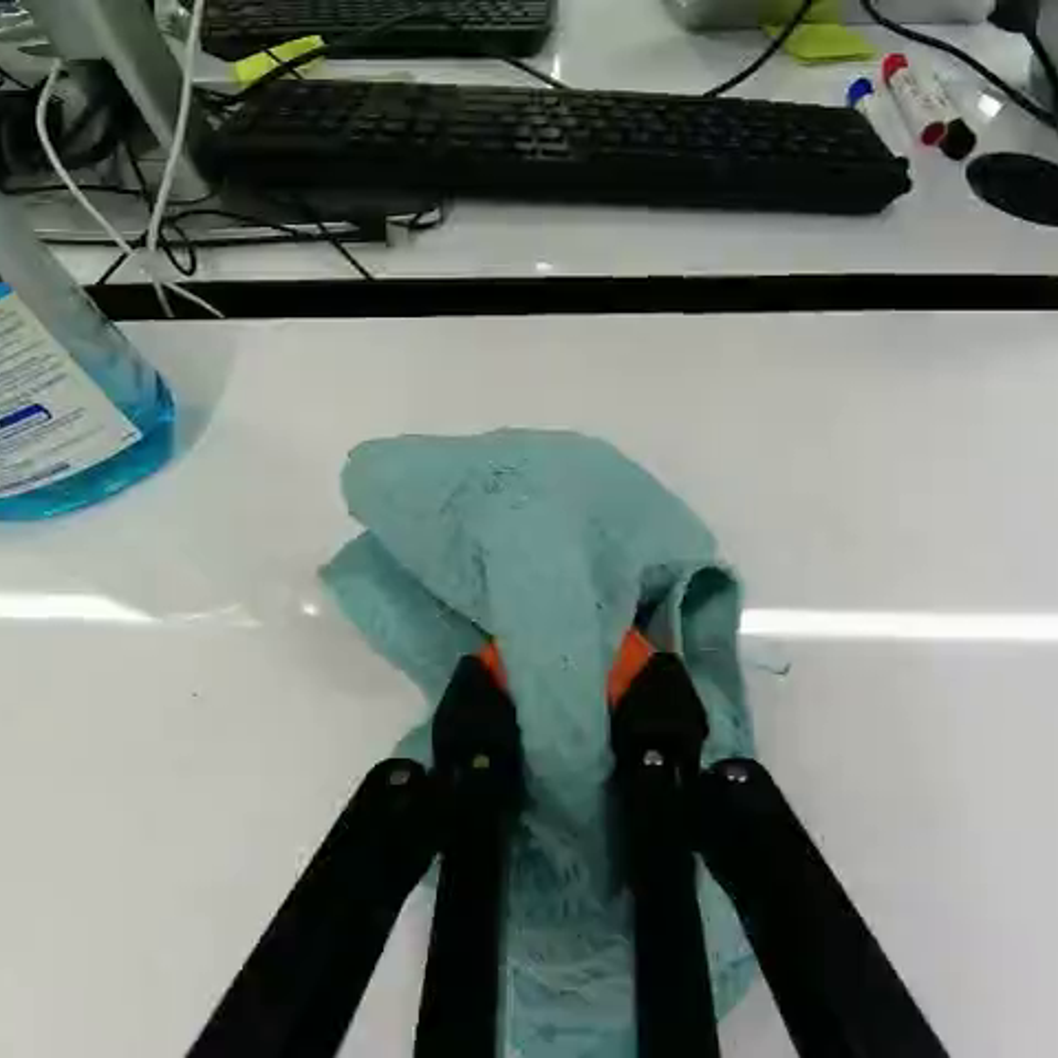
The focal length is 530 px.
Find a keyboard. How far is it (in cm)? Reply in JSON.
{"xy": [441, 142], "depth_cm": 32.7}
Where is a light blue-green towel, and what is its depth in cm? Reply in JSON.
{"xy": [530, 538], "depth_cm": 12.8}
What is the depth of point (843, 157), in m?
0.331
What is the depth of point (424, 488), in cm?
14.5
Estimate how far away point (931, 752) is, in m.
0.197
